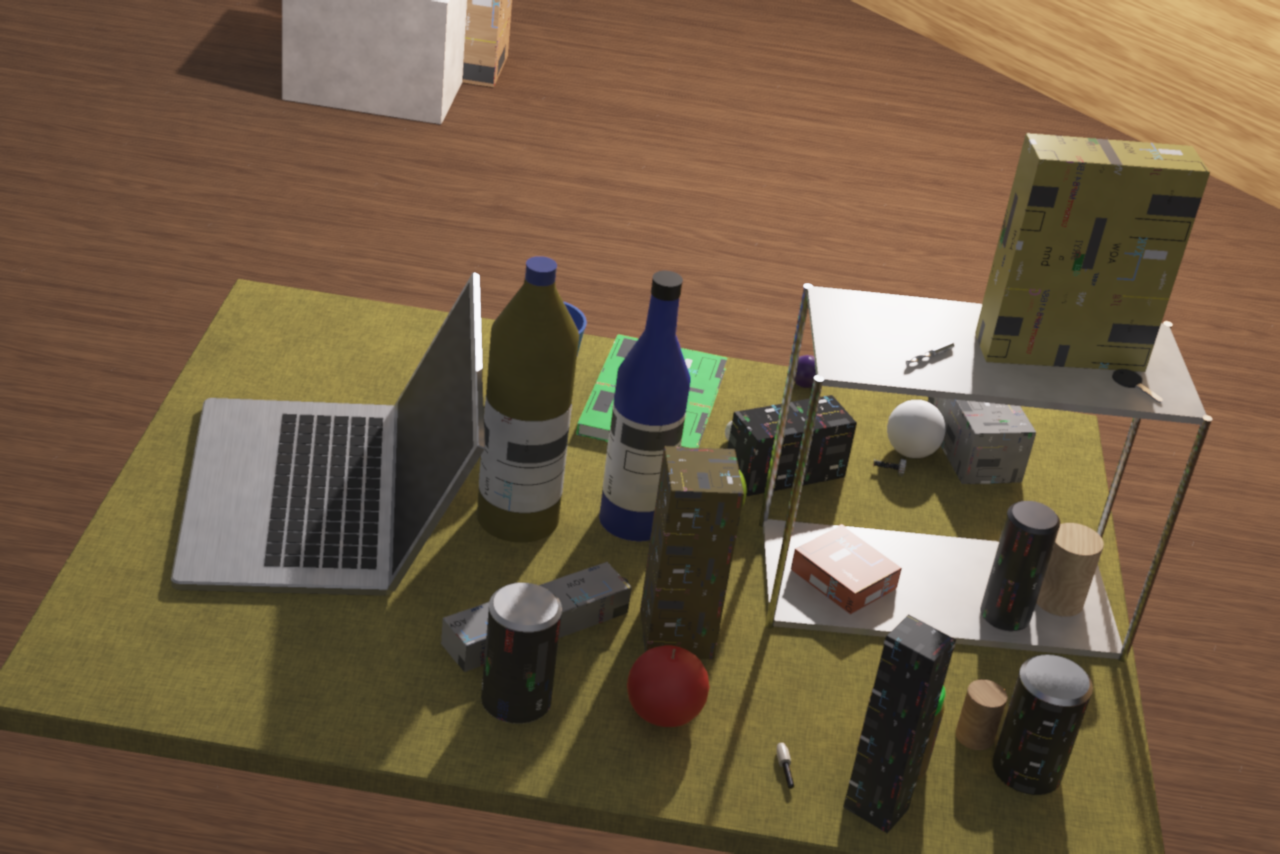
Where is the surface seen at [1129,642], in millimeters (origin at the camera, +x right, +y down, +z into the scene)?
(495, 218, 1849)

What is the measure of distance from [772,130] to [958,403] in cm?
235.1

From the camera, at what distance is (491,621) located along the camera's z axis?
164.1 cm

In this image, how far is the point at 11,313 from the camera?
10.994 ft

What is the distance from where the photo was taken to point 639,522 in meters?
1.922

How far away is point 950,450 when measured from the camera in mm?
2118

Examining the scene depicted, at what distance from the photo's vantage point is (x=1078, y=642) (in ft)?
6.133

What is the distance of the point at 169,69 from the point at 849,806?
3.128 metres

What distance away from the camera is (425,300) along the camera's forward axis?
11.639ft

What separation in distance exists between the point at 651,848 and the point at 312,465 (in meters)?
0.820

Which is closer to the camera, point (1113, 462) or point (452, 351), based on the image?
point (452, 351)

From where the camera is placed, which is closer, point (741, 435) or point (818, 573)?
point (818, 573)

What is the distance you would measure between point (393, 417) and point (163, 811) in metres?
0.735

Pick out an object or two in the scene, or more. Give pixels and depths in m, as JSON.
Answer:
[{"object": "plug", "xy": [785, 763], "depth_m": 1.680}, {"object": "bottle", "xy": [527, 410], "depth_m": 1.817}]

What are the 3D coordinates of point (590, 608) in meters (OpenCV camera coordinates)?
(-0.049, 0.179, 1.801)

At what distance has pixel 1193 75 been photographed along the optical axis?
436.2cm

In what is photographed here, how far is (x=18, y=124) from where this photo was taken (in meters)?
3.948
